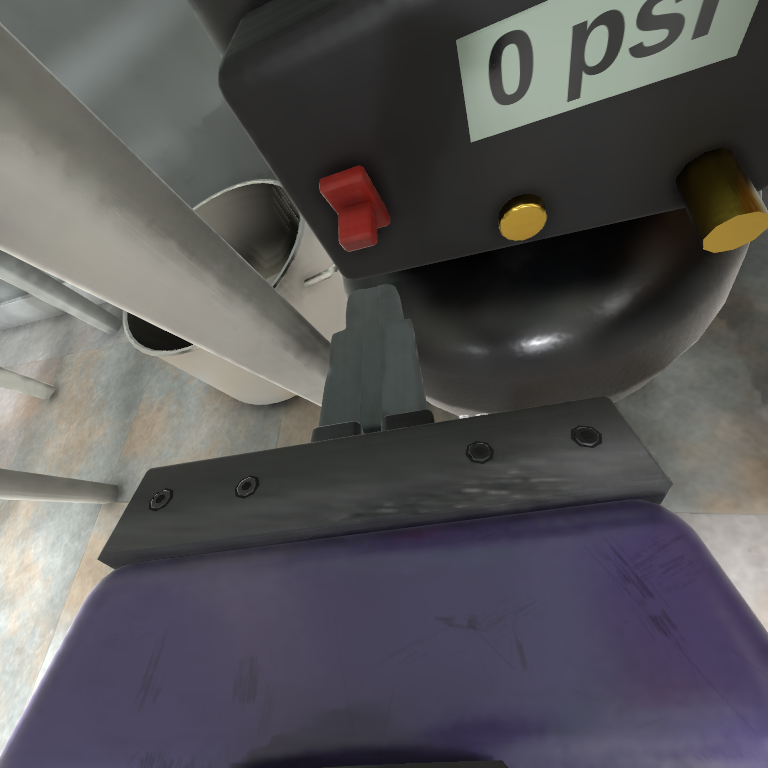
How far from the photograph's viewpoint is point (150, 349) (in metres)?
0.39

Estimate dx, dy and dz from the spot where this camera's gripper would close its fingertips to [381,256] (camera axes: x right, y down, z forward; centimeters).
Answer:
(0.1, -3.2, 1.7)

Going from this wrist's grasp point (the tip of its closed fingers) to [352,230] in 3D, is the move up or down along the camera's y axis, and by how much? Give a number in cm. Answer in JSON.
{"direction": "up", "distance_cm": 2.9}

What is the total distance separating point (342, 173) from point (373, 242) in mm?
25

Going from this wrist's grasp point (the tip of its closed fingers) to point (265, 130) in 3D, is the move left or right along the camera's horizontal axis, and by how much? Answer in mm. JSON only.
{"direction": "left", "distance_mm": 38}

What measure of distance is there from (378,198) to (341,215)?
0.051ft

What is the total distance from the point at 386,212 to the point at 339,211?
20mm

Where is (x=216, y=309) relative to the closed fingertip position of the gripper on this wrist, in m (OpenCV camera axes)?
(-0.073, -0.005, 0.009)

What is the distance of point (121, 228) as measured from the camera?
0.389ft

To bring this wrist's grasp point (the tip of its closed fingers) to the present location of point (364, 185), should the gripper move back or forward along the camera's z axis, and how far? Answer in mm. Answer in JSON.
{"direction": "back", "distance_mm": 25}

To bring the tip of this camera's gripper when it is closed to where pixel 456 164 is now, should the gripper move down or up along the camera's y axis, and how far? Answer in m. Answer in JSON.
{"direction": "up", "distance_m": 0.050}

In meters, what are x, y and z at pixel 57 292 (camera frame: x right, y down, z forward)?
(-0.598, -0.167, 0.647)

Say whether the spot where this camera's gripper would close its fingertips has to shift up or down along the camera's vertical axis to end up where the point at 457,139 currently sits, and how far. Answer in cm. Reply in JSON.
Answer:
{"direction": "up", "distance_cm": 5.3}

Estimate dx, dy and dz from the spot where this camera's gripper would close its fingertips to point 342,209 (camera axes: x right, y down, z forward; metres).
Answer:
(-0.014, -0.038, -0.015)

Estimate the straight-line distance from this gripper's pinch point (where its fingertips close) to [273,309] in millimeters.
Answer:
69

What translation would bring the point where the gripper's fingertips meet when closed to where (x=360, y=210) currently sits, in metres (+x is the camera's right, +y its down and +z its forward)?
(-0.006, -0.036, -0.018)

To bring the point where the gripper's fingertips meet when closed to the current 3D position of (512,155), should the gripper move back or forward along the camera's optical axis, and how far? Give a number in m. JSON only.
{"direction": "back", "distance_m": 0.028}

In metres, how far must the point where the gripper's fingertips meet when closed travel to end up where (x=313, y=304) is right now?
0.28

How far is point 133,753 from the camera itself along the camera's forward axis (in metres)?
0.04

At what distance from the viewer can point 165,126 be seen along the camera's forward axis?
469mm
